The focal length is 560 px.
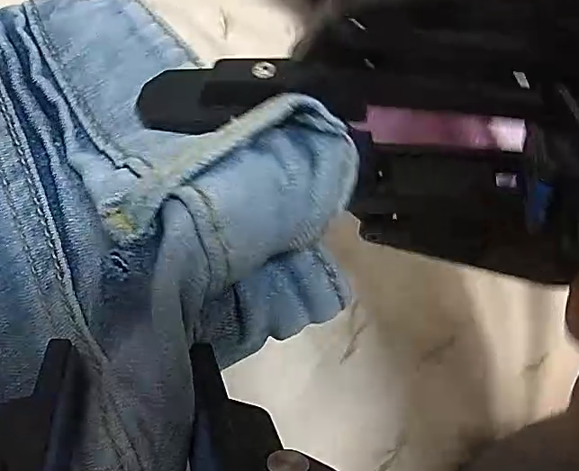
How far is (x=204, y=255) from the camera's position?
0.11 m

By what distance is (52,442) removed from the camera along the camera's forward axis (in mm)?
79

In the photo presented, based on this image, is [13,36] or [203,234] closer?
[203,234]

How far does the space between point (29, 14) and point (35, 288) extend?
0.280 feet

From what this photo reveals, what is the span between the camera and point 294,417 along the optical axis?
160 millimetres

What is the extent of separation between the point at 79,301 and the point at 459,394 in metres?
0.14

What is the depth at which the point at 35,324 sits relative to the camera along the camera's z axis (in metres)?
0.10

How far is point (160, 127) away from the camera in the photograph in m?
0.13

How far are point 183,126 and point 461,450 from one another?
0.468 ft

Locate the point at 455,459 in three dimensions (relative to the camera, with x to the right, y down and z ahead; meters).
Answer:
(0.061, 0.075, 0.177)

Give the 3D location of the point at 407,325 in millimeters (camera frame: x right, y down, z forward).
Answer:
(45, 33, 202)

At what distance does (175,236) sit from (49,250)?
2.8 cm

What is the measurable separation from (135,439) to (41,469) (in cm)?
3.0

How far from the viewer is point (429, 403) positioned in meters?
0.19

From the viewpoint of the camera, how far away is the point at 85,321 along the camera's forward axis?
0.349 feet

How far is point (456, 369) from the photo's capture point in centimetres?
19.9

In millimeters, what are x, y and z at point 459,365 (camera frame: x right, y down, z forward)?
(66, 48, 201)

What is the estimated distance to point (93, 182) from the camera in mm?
116
